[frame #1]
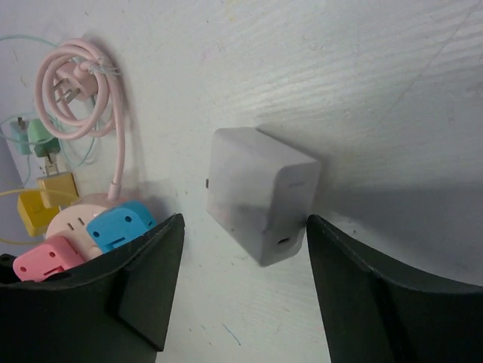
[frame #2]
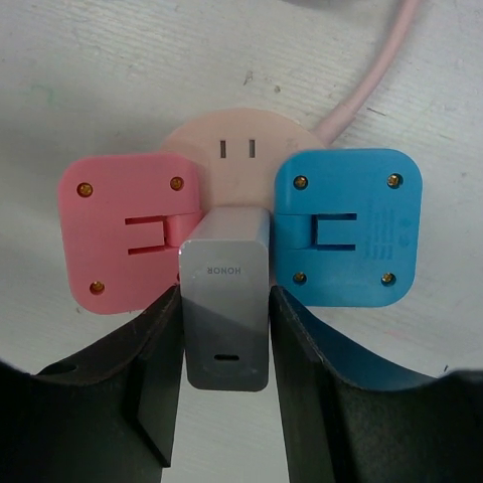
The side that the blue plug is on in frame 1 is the left.
